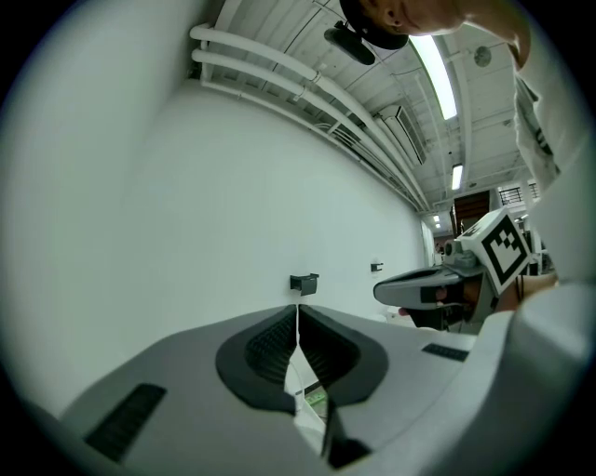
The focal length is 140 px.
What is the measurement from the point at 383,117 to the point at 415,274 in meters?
1.94

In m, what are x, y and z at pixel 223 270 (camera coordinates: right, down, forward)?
(-0.399, 0.179, 0.706)

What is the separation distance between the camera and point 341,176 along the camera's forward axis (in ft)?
4.76

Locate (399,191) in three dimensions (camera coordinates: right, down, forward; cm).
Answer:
(219.1, -99.4, 251.9)

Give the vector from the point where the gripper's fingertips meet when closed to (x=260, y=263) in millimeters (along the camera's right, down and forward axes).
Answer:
(-231, 105, 717)

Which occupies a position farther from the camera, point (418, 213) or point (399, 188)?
point (418, 213)

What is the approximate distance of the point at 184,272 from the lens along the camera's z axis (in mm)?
589

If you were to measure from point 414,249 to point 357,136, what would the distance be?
3.19 metres

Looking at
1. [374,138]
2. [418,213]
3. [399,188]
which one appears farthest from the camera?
[418,213]

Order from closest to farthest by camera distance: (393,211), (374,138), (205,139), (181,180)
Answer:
(181,180) < (205,139) < (374,138) < (393,211)

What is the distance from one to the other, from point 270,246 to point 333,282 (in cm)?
64.6

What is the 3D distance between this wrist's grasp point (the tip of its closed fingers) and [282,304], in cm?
85.8

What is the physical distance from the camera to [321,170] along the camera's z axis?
1279 mm

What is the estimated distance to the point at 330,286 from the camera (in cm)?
112.1

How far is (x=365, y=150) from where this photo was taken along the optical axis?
63.34 inches

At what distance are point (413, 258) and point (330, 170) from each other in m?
3.17

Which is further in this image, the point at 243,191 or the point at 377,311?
the point at 377,311

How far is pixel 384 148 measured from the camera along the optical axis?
150.9cm

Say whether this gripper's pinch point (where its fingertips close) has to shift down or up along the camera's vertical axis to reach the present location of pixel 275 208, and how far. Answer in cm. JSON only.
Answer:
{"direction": "up", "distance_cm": 25.1}

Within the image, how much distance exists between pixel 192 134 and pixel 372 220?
204.5cm

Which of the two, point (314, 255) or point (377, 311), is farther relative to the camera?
point (377, 311)

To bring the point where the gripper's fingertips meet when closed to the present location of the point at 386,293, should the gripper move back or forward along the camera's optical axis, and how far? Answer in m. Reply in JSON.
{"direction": "forward", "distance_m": 0.046}

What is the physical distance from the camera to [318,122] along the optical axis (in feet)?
4.70

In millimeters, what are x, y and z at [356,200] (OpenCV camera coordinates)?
(694, -438, 1547)

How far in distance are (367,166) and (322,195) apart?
3.767 ft

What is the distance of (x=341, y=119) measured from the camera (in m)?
1.10

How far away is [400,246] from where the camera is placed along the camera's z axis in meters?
2.29
